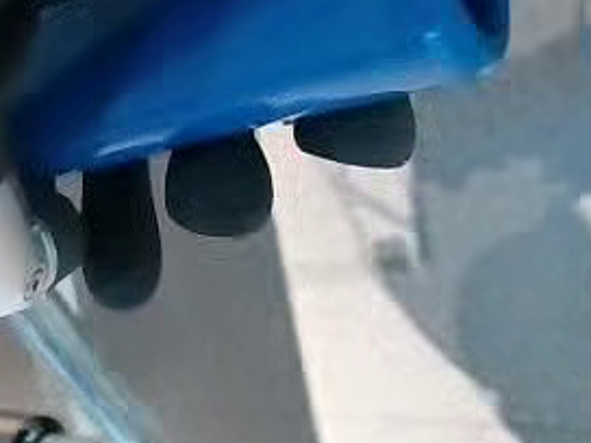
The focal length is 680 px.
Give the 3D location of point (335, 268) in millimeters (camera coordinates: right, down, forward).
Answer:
(33, 41, 625)

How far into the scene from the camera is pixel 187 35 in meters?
0.088

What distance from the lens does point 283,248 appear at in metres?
0.633

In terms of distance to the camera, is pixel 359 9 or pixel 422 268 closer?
pixel 359 9

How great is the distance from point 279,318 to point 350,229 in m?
0.104

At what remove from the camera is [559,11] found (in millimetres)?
534

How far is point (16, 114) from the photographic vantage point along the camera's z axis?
4.18 inches

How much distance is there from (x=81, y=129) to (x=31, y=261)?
0.083 ft

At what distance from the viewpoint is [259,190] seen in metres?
0.134

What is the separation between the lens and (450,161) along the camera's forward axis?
0.579 metres

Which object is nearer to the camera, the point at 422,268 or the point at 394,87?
the point at 394,87

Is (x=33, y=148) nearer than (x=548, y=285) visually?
Yes

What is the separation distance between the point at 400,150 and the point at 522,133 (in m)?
0.451

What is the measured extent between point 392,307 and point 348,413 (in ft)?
0.356

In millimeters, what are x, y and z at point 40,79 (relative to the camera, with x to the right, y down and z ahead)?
(-39, -22, 102)

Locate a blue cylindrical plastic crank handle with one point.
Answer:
[270,3]

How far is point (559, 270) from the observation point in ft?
1.862

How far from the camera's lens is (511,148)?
1.845 feet
